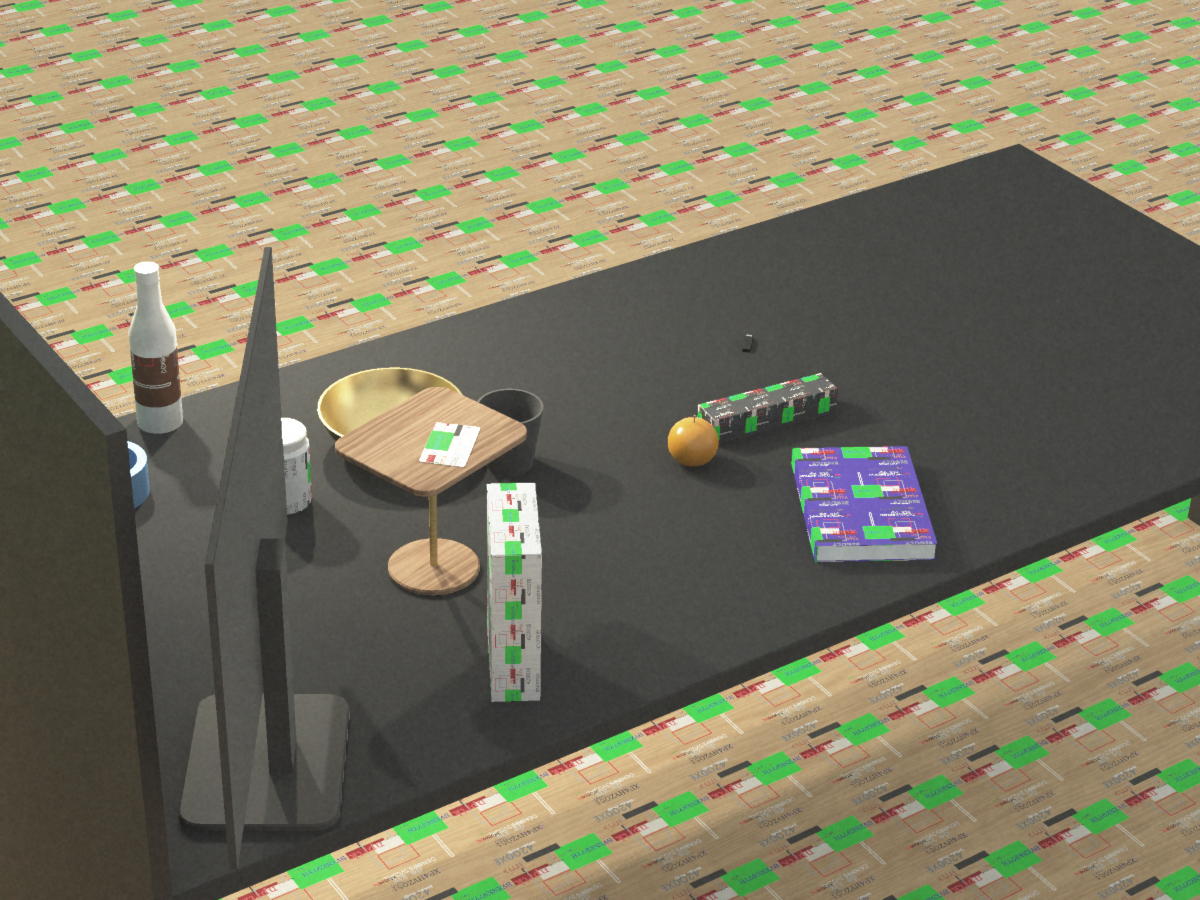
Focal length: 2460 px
<question>In terms of distance to the camera, which is greater: the spot at column 718, row 699 or the book seen at column 863, row 504?</question>
<answer>That would be the spot at column 718, row 699.</answer>
<question>the bottle seen at column 154, row 357 further from lens than the monitor seen at column 258, row 636</question>
<answer>yes</answer>
<question>Say the depth of the spot at column 539, row 357.</question>
<answer>The depth is 3.40 m.</answer>
<question>If I'm looking through this camera, how far away is the box seen at column 514, row 592?</question>
<answer>Its depth is about 2.69 m.</answer>
